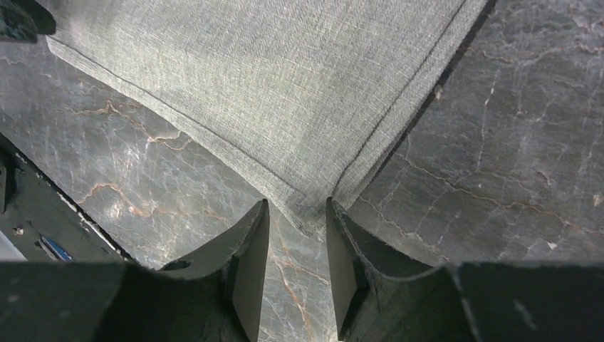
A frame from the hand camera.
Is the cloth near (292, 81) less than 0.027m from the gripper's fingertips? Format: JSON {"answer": false}
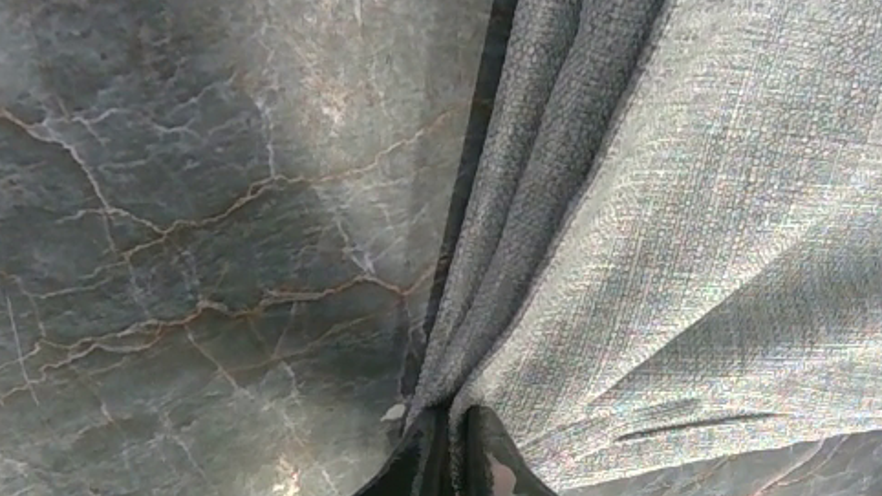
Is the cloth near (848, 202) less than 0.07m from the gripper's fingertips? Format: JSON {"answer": false}
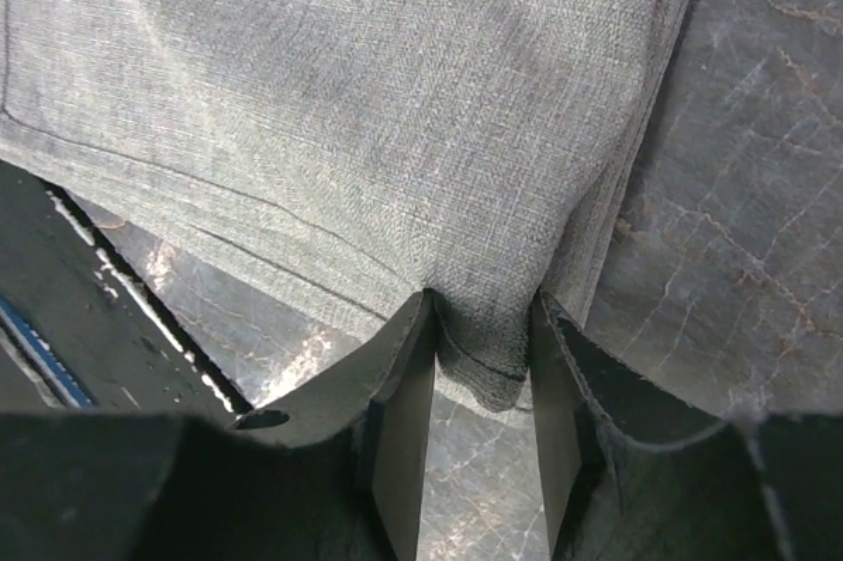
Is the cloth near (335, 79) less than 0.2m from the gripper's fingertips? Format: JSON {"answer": true}
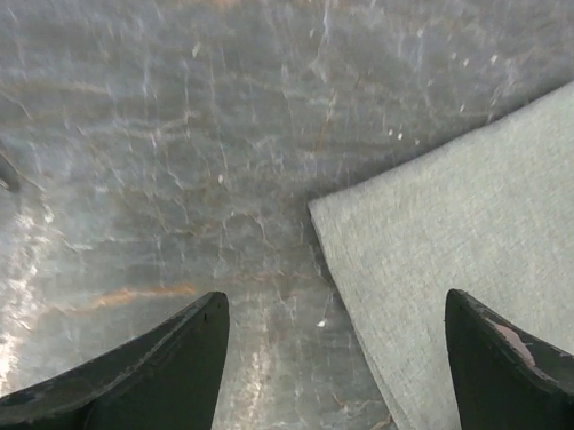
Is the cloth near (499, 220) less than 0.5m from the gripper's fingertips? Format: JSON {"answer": true}
